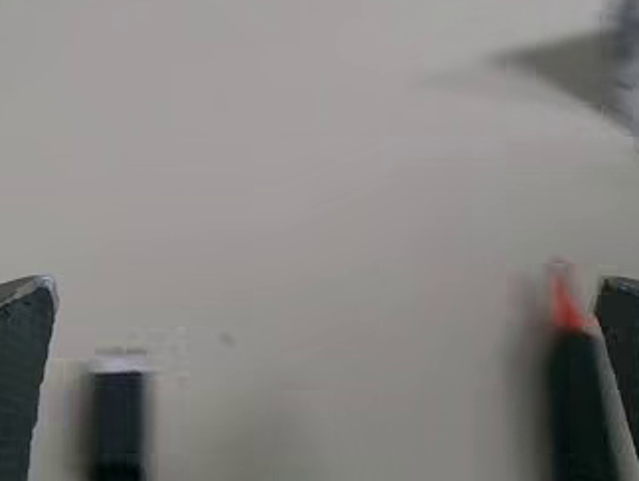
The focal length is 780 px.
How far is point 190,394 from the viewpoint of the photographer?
0.171 meters

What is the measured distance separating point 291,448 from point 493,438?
0.149 ft

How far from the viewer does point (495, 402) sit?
183mm

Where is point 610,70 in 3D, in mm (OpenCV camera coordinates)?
(111, -66, 308)

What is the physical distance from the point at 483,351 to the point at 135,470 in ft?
0.289

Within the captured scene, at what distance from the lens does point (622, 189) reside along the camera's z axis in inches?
9.99

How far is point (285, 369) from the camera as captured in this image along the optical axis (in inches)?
7.09

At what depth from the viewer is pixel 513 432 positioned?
0.178 m

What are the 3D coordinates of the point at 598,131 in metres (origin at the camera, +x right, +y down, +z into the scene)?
(0.096, -0.038, 0.276)

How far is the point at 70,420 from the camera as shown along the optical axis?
0.162 m

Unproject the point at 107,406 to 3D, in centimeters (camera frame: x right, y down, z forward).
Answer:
(-4.5, 3.5, 16.2)

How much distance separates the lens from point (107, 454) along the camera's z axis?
154 mm

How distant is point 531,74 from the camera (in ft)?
0.973

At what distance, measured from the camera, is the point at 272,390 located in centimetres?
17.6
